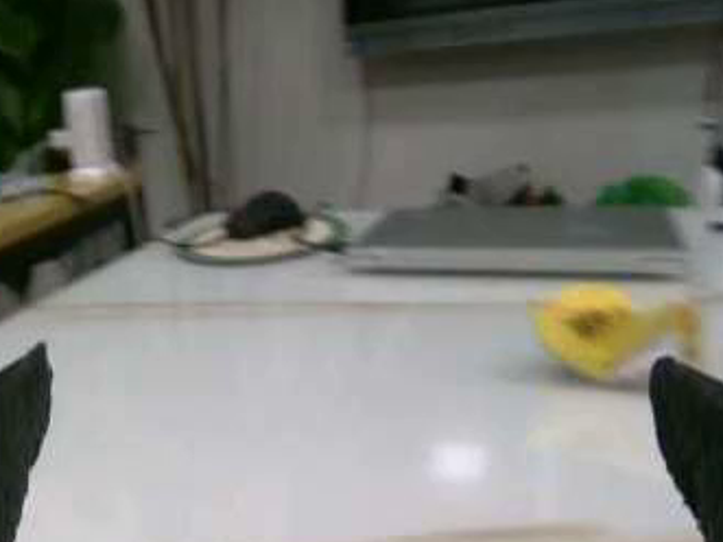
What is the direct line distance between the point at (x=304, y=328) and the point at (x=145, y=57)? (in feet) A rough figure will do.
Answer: 8
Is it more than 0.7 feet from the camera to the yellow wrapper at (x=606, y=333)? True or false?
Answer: True.
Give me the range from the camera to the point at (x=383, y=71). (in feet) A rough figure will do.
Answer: 9
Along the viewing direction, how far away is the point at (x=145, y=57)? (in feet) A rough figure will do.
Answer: 9
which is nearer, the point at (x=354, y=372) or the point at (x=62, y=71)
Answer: point at (x=354, y=372)
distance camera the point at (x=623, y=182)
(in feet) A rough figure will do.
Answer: 7
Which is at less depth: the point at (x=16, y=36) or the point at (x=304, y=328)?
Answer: point at (x=304, y=328)
